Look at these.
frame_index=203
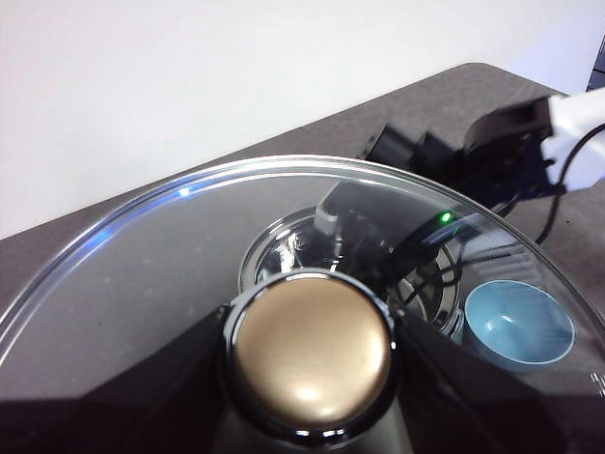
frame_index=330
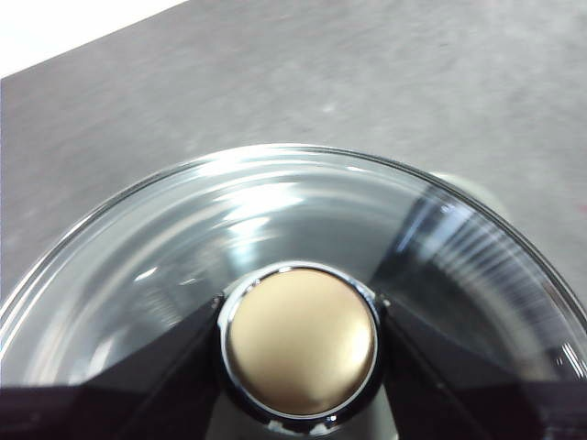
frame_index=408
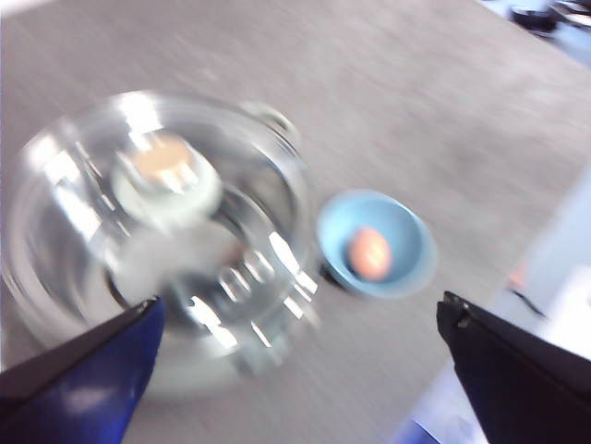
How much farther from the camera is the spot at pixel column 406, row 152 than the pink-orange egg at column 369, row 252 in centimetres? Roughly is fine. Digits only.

14

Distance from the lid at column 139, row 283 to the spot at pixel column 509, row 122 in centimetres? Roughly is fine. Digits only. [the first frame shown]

32

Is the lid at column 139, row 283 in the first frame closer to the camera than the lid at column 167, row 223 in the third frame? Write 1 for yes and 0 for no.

1

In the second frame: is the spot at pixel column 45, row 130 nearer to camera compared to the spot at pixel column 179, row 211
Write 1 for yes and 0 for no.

0

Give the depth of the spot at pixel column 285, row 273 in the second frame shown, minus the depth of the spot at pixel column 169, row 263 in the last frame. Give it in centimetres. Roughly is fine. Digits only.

-32

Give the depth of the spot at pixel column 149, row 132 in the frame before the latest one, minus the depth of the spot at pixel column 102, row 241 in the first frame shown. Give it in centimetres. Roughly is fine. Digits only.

26

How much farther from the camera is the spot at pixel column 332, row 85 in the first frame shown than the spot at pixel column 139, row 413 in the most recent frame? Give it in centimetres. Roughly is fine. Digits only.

62

